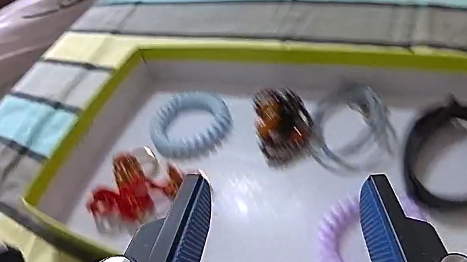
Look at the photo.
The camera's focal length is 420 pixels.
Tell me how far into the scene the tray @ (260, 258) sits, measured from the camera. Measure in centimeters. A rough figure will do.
Around 19 cm
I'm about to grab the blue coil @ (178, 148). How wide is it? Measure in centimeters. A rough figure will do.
Around 5 cm
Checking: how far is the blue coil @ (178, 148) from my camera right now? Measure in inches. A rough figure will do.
Around 10 in
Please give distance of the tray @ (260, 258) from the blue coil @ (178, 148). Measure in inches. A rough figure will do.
Around 4 in
